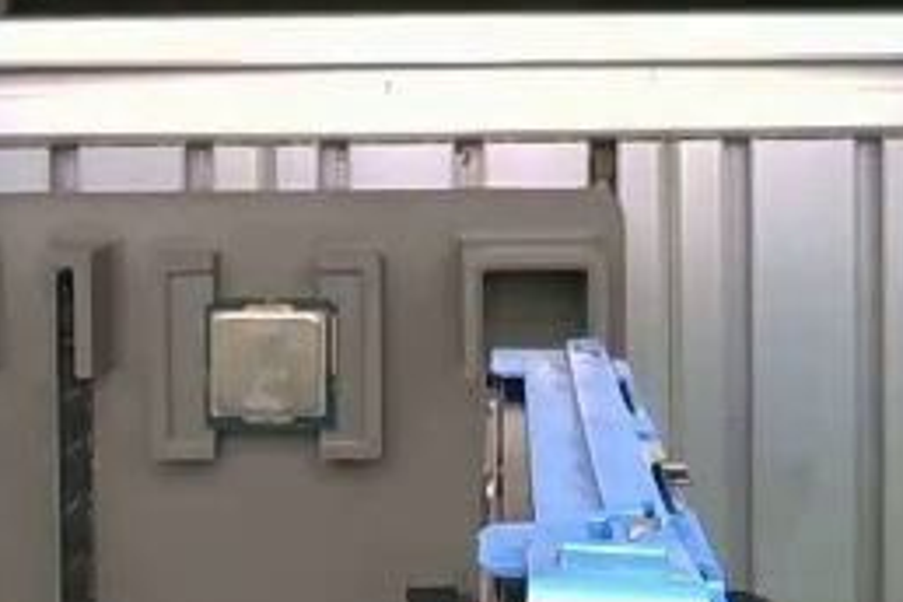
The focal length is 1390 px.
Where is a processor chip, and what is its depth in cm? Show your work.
Location: (267, 369)
Opposite edges: (269, 302), (269, 425)
Apparent size = 425 - 302 = 123 px
True size ≈ 3.4 cm
Depth = focal length × true size / apparent size = 1390 × 3.4 / 123 = 38.4 cm
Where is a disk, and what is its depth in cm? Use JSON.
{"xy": [586, 460], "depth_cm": 18.0}
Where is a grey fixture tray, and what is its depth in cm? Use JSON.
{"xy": [278, 568], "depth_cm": 39.7}
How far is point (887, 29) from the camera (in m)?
0.409
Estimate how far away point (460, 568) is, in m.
0.397
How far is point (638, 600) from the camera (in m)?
0.131
